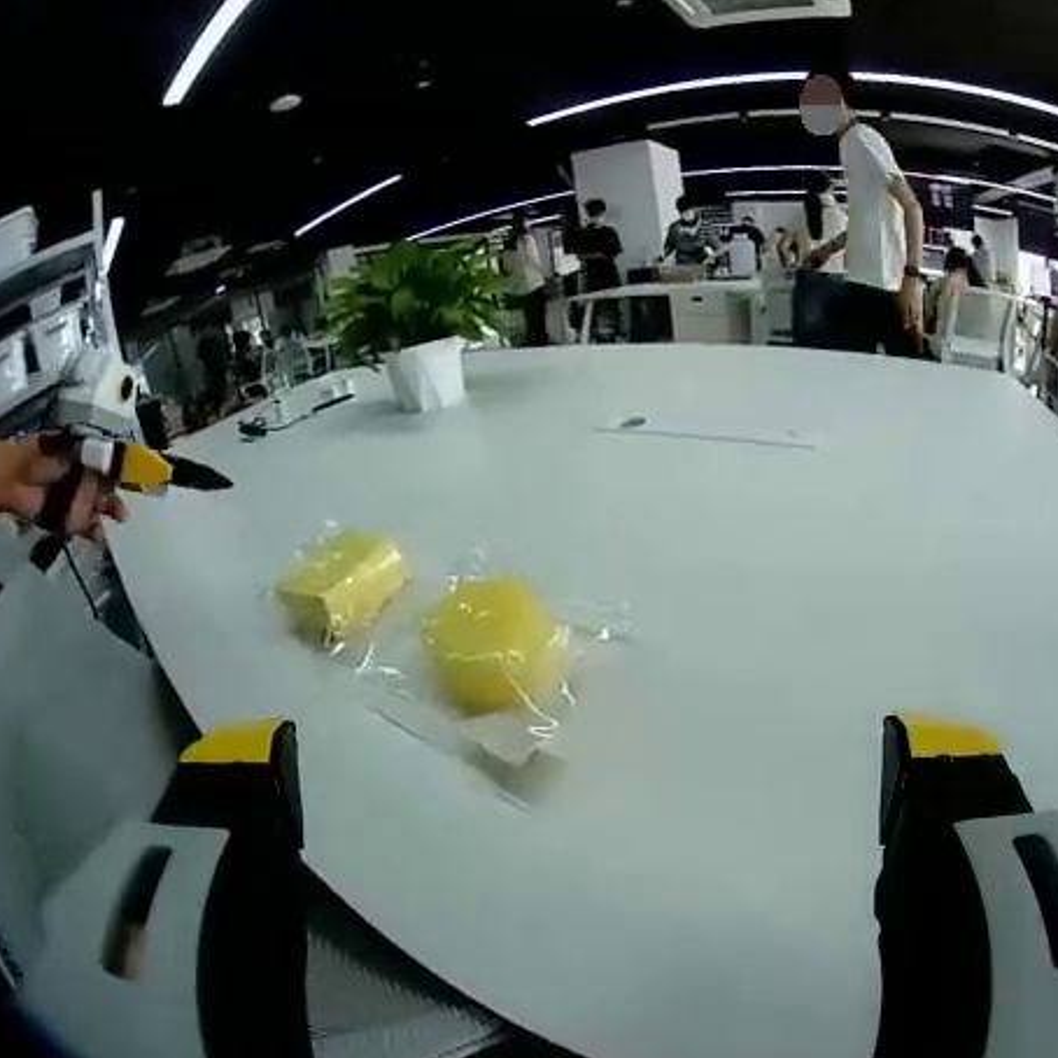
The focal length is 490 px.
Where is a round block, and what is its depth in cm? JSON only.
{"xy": [492, 644], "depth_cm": 25.8}
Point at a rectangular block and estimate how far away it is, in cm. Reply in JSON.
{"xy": [341, 581], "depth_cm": 33.5}
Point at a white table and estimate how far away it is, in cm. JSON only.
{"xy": [963, 590], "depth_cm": 27.8}
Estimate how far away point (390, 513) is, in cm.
50.9
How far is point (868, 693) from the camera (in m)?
0.226
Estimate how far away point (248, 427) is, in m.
1.024
